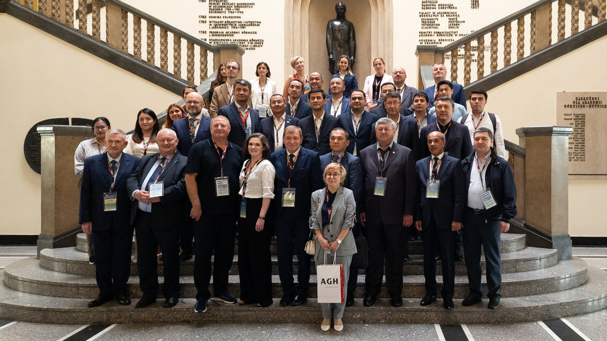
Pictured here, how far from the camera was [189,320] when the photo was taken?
4.11 meters

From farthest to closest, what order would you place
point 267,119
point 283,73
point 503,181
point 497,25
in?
point 283,73, point 497,25, point 267,119, point 503,181

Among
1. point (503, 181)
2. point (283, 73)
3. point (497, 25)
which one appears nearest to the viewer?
point (503, 181)

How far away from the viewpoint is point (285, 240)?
408 centimetres

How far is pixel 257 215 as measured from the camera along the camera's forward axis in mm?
4023

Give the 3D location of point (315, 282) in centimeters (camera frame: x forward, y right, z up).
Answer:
(441, 12, -110)

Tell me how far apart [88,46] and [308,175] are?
5261 millimetres

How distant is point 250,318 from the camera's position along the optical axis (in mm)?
4078

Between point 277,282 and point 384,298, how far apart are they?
41.6 inches

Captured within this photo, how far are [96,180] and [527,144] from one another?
5.02 m

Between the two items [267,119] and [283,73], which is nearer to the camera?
[267,119]

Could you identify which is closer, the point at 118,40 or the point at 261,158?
the point at 261,158

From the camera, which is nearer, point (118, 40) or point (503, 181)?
point (503, 181)

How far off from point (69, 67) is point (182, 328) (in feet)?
17.9

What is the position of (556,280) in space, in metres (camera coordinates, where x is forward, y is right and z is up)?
(4.58, 2.59, -1.12)

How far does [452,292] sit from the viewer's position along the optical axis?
13.4ft

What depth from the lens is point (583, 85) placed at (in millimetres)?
7535

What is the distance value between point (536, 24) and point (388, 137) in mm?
5066

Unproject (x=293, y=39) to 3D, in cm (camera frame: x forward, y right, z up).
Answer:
(979, -23, 286)

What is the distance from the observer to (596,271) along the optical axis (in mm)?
5379

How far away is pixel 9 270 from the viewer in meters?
5.09

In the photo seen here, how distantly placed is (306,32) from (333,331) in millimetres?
7717

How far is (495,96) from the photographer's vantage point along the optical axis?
746 centimetres
